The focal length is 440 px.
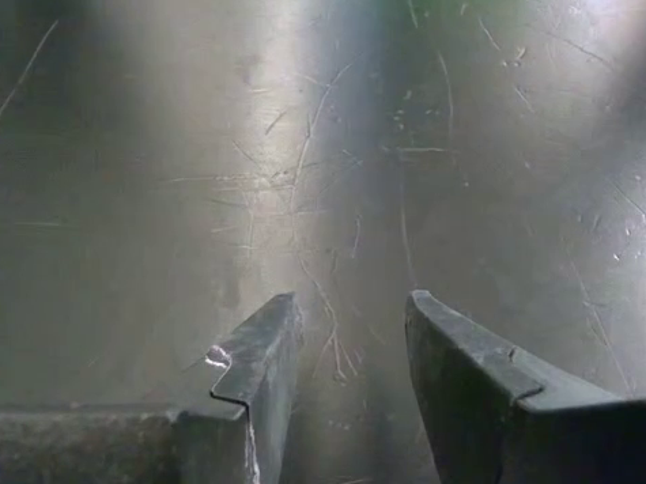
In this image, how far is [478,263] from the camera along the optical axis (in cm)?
15.9

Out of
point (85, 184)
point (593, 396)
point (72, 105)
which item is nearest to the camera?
point (593, 396)

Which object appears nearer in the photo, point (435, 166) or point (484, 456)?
point (484, 456)

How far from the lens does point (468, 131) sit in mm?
192

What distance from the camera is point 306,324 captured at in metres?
0.146

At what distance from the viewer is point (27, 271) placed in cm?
15.2

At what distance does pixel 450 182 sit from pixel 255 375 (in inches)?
5.29

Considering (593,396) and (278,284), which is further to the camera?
(278,284)

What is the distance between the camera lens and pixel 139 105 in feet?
0.638

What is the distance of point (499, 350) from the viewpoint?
7.5 cm

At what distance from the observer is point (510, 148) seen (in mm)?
187

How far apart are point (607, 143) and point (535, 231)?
62mm

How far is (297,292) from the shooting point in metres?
0.151

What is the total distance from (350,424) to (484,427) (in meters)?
0.070

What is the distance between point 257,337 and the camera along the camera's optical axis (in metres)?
0.078

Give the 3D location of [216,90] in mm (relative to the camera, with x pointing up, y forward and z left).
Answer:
(68, 200, 48)

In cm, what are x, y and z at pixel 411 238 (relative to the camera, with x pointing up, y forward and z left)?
(0.1, 16.3, -3.2)

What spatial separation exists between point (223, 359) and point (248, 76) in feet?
0.546

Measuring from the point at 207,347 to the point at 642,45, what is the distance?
25.4cm

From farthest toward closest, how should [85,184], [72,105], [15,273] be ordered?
[72,105], [85,184], [15,273]

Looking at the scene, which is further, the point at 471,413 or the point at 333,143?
the point at 333,143

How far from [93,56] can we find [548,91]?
215 mm

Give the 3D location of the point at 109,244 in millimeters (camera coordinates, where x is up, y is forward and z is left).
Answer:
(-1, 158, 77)
